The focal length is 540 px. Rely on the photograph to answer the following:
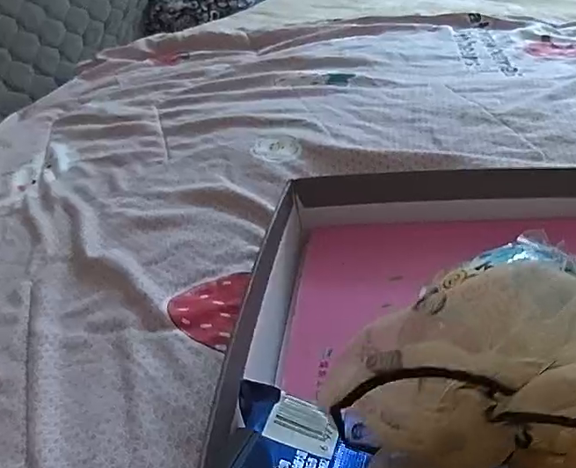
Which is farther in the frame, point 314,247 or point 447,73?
point 447,73

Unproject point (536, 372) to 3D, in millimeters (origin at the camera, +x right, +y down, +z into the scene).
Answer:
(55, 31, 110)

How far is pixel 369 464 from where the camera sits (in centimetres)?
13.5

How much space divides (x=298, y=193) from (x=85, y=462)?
0.169m

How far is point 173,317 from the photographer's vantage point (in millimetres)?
260

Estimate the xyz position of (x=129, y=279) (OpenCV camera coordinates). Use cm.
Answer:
(-8.8, 2.2, 28.9)

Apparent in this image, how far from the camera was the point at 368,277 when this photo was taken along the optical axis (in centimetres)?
25.4

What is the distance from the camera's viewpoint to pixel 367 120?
1.277 feet

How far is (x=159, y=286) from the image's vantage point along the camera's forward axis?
0.280 m

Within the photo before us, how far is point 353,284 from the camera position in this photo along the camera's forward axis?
9.95 inches

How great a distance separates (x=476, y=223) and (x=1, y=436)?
0.851 ft

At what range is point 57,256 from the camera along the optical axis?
1.068 feet

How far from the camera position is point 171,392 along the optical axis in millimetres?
222

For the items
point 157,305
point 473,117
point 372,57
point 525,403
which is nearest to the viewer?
point 525,403

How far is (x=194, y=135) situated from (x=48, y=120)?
8.68 inches

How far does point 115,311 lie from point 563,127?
30.7cm

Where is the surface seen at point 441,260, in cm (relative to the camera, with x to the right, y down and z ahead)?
(7.3, 1.3, 25.5)

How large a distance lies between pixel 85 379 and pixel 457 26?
57.9 cm

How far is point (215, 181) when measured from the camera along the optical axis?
35.6cm

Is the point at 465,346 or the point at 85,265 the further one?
the point at 85,265

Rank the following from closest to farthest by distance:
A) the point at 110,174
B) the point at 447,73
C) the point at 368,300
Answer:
the point at 368,300 < the point at 110,174 < the point at 447,73

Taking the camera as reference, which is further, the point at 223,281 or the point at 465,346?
the point at 223,281

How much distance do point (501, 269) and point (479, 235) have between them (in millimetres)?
148
